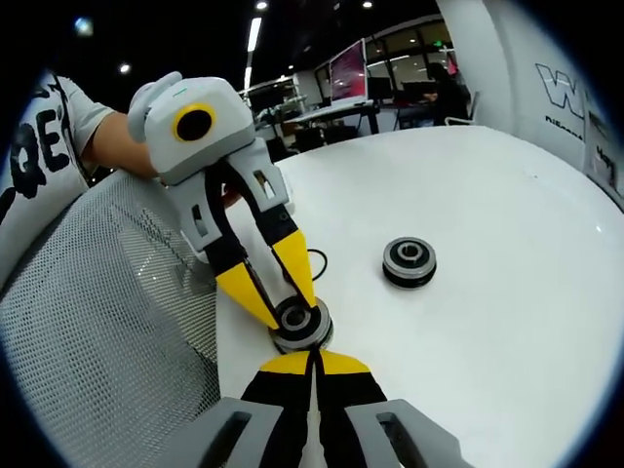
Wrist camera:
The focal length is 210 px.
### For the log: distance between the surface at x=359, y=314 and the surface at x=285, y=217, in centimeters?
roughly 8.4 centimeters

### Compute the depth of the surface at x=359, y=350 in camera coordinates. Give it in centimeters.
roughly 11.8 centimeters

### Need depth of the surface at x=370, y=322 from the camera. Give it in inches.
roughly 5.2 inches

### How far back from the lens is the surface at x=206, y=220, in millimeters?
roughly 126 millimeters

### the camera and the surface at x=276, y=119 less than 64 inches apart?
no

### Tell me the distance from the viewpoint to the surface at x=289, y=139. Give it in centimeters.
roughly 326.5 centimeters

